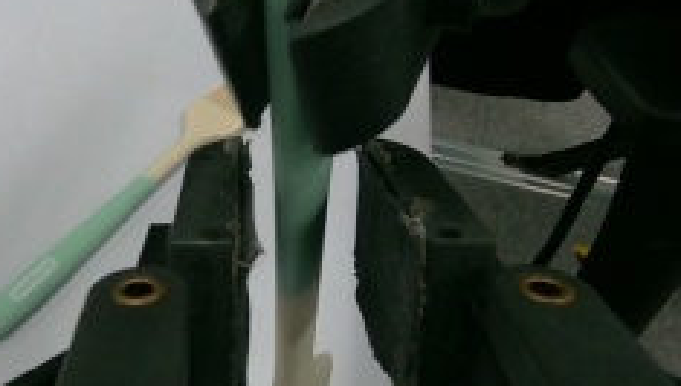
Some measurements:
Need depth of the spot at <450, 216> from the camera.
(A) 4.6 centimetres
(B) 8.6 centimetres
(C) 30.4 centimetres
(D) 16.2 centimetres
(B) 8.6 centimetres
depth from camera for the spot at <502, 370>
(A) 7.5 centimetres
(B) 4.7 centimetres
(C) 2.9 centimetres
(A) 7.5 centimetres
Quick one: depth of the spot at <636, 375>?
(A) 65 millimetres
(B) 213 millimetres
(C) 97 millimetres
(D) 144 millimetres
(A) 65 millimetres
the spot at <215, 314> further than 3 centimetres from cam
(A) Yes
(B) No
(A) Yes
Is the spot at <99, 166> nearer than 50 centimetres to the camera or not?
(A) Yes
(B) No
(A) Yes
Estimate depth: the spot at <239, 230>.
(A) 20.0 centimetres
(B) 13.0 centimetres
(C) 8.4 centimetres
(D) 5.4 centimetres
(C) 8.4 centimetres
